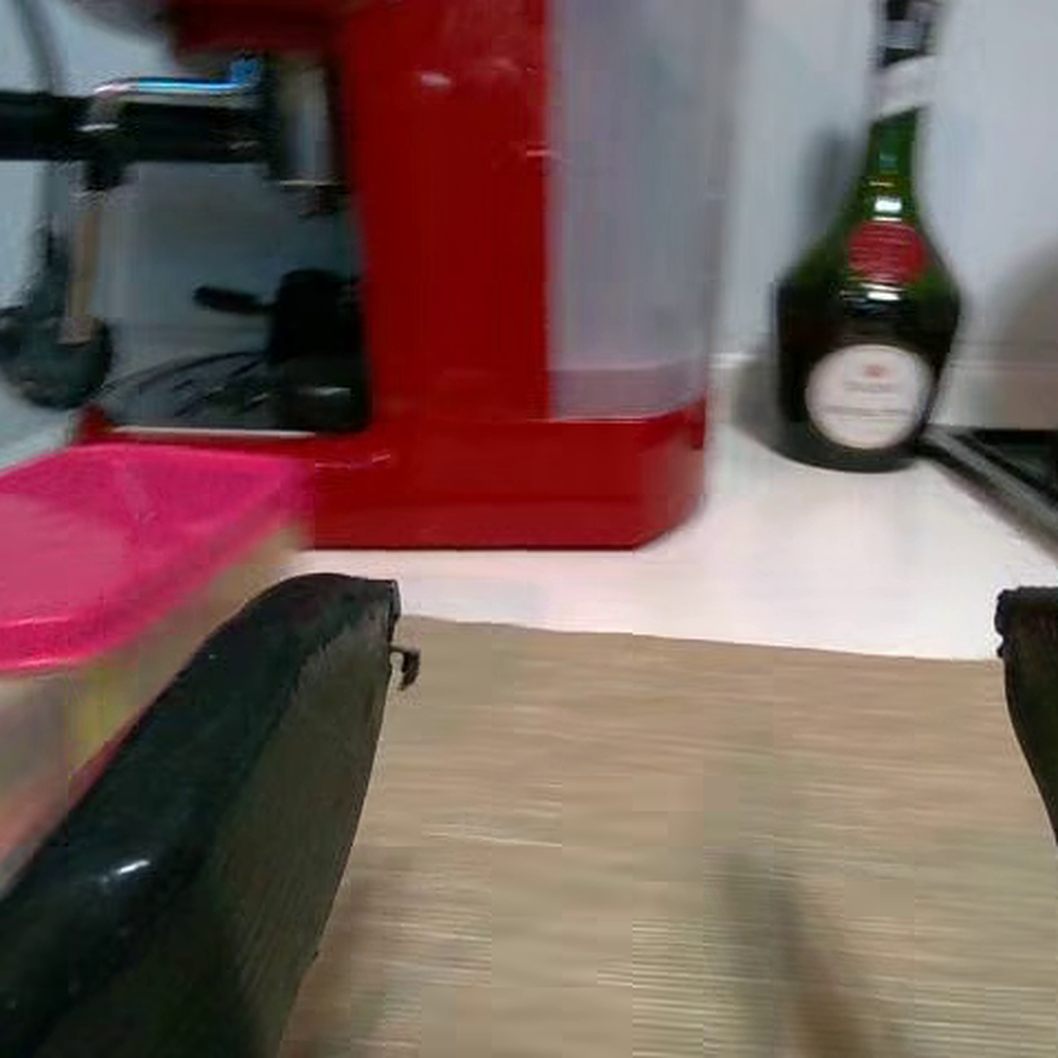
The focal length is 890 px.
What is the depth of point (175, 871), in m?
0.055
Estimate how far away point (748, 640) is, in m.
0.290
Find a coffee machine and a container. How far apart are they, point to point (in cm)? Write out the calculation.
Coffee machine: pixel (492, 386), depth: about 32.7 cm
Container: pixel (87, 567), depth: about 15.7 cm
Offset across the image: about 7.3 cm
Depth offset = 32.7 - 15.7 = 17.0 cm
Total distance = sqrt(offset across the image^2 + depth offset^2) = sqrt(7.3^2 + 17.0^2) = 18.5 cm
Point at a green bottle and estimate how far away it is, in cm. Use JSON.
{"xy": [869, 303], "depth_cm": 44.2}
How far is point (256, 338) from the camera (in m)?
0.525
